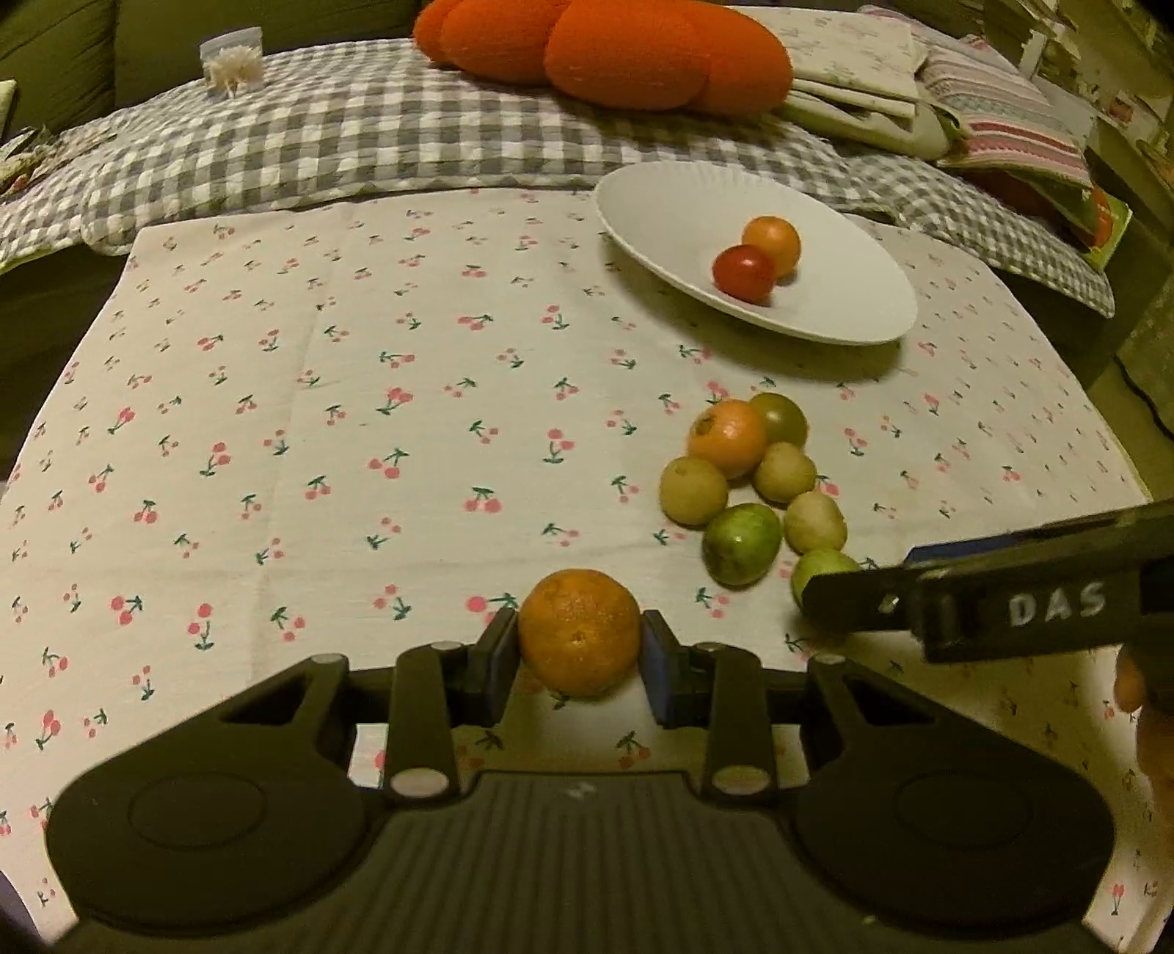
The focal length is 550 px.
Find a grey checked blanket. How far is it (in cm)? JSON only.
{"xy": [330, 139], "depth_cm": 31.9}
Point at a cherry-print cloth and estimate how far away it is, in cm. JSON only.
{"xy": [330, 440], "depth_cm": 22.0}
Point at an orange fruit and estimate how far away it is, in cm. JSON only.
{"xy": [580, 631], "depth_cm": 14.0}
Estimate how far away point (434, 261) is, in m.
0.305
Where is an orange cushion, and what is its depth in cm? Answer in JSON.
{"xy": [623, 52], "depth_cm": 31.0}
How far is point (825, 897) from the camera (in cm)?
3.9
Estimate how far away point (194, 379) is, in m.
0.230
